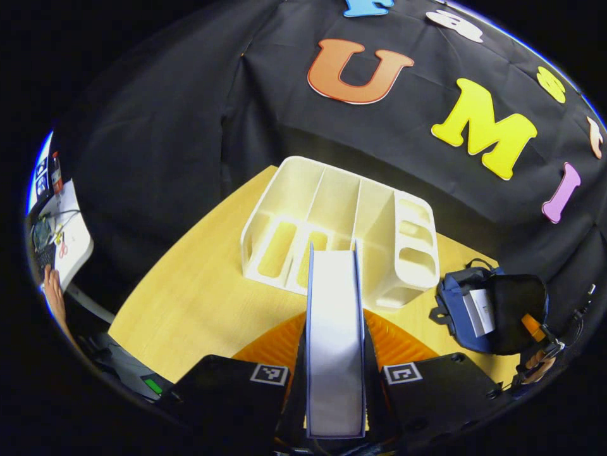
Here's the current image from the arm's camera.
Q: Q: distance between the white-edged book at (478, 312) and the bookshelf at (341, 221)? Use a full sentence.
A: A straight line from the white-edged book at (478, 312) to the bookshelf at (341, 221) would be 48.1 centimetres long.
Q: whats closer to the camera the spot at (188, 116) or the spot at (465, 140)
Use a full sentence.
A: Between the spot at (465, 140) and the spot at (188, 116), the nearer to the camera turns out to be the spot at (465, 140).
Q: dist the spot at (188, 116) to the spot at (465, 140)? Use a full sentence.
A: As the crow flies, the spot at (188, 116) to the spot at (465, 140) is 91.9 centimetres.
